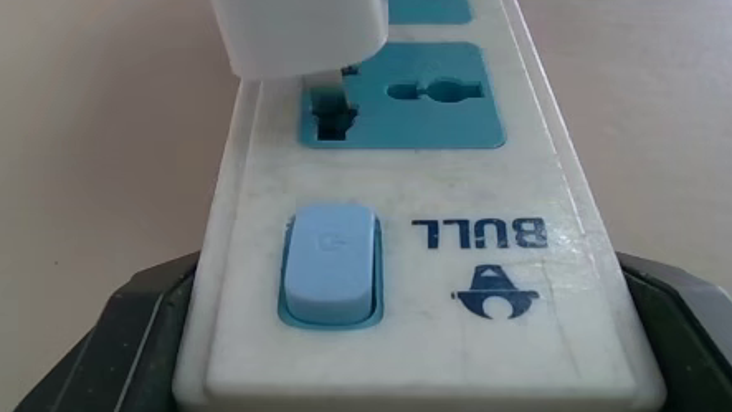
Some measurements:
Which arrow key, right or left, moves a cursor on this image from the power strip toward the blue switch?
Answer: left
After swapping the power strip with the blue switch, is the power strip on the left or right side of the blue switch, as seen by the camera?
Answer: left
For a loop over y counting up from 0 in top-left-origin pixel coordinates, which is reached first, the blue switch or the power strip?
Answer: the blue switch
